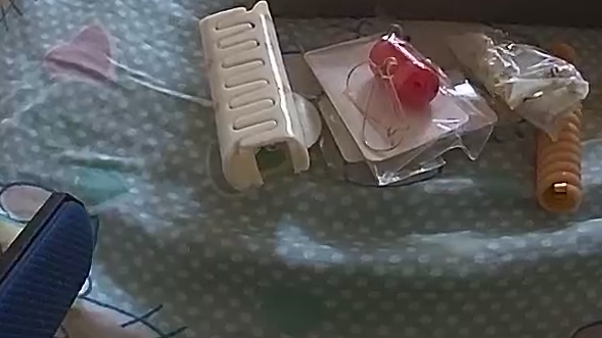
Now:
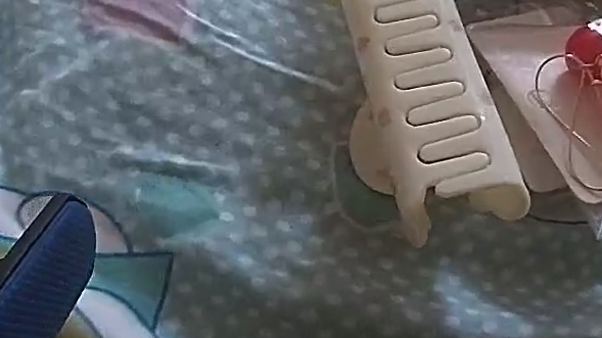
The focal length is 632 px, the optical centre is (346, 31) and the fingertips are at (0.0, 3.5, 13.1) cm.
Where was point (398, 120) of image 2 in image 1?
[223, 107]
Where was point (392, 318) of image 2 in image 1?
[238, 248]
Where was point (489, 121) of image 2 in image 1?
[281, 103]
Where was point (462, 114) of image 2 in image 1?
[263, 99]
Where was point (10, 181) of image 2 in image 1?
out of view
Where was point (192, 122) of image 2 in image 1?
[114, 132]
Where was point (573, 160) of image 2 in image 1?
[366, 133]
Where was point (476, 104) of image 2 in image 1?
[274, 92]
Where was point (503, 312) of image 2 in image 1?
[323, 246]
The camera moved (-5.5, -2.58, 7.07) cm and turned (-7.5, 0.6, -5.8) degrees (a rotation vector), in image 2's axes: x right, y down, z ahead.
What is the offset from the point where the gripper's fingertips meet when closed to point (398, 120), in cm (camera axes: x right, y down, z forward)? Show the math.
In image 1: (223, 107)
Lens distortion: small
Without the rotation = (223, 107) rotated by (7.5, -0.6, 5.8) degrees = (214, 11)
Parallax in x = 214 - 398 = -184 px
Pixels from centre = 214 - 346 = -132 px
Depth = (focal length * move right - pixels from centre * move ahead) / parallax = (632 * (-5.5) - (-132) * 7.07) / (-184) = (-3476 - (-933.24)) / (-184) = -2542.76 / (-184) = 13.8 cm
Right of the camera = (x - centre x) * depth / focal length = (398 - 346) * 13.8 / 632 = 1.1 cm
Down from the camera = (y - centre y) * depth / focal length = (120 - 31) * 13.8 / 632 = 1.9 cm
From the fingertips = (right, down, depth) - fingertips = (1.1, 1.9, 13.8) - (0.0, 3.5, 13.1) = (1.1, -1.6, 0.7) cm
Between the fingers? maybe
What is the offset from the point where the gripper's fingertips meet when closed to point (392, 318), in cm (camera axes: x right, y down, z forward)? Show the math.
In image 1: (238, 248)
Lens distortion: too large to triangulate
Depth by eye ≈ 13.9 cm
Right of the camera ≈ 1.1 cm
Down from the camera ≈ 6.8 cm
From the fingertips = (right, down, depth) - fingertips = (1.1, 6.8, 13.9) - (0.0, 3.5, 13.1) = (1.1, 3.3, 0.8) cm
Between the fingers? no
